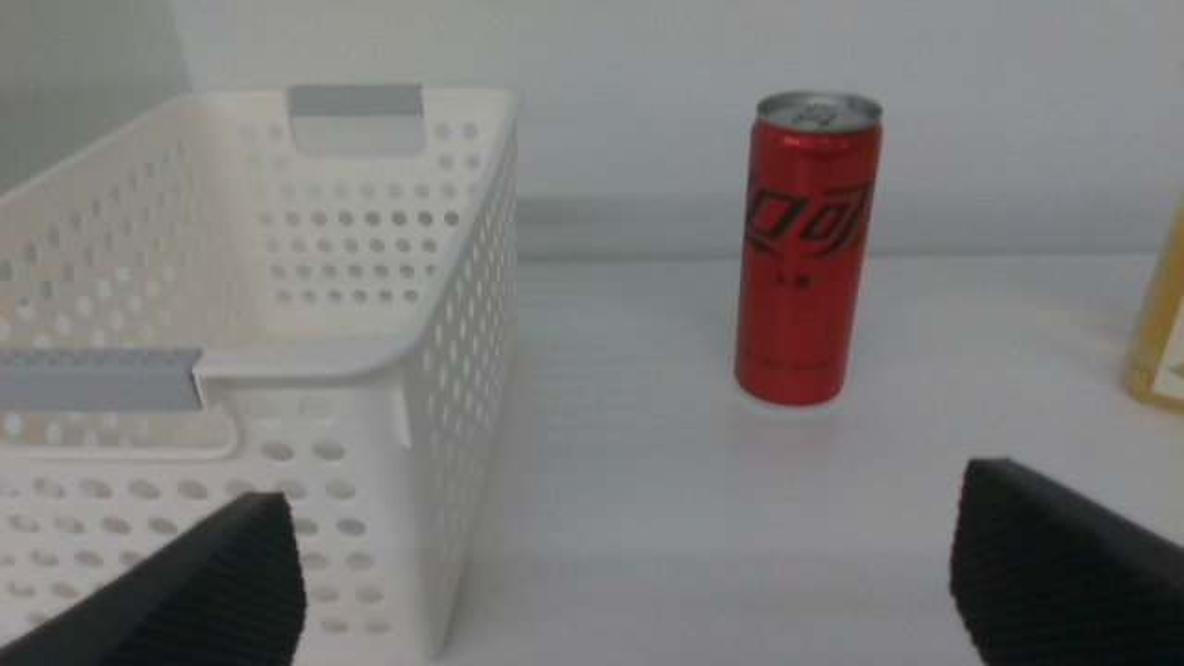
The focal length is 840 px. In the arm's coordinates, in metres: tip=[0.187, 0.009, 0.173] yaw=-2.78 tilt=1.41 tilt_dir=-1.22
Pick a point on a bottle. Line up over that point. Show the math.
Bottle: pixel (1153, 372)
Where the gripper would land: below the image
Error right in the image ≈ 0.271 m
Error up in the image ≈ 0.249 m
Image right, in the arm's axes = (cos(yaw), sin(yaw)) = (cos(-2.78), sin(-2.78)) = (-0.935, -0.354)
Image up, in the arm's axes = (-sin(yaw), cos(yaw)) = (0.354, -0.935)
Move = error right * image right + error up * image up = 0.271 * (-0.935, -0.354) + 0.249 * (0.354, -0.935) = (-0.165, -0.329) m
New position = tip + move = (0.187, 0.009) + (-0.165, -0.329) = (0.022, -0.320) m
Distance to move = sqrt((-0.165)^2 + (-0.329)^2) = 0.368 m
Already lined up (within 0.02 m)? 0.368 >= 0.02, so no
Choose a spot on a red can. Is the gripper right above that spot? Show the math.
Red can: pixel (816, 128)
Where the gripper would land: below the image
Error right in the image ≈ 0.092 m
Error up in the image ≈ 0.255 m
Image right, in the arm's axes = (cos(yaw), sin(yaw)) = (cos(-2.78), sin(-2.78)) = (-0.935, -0.354)
Image up, in the arm's axes = (-sin(yaw), cos(yaw)) = (0.354, -0.935)
Move = error right * image right + error up * image up = 0.092 * (-0.935, -0.354) + 0.255 * (0.354, -0.935) = (0.004, -0.271) m
New position = tip + move = (0.187, 0.009) + (0.004, -0.271) = (0.191, -0.262) m
Distance to move = sqrt(0.004^2 + (-0.271)^2) = 0.271 m
Lined up (within 0.02 m)? 0.271 >= 0.02, so no
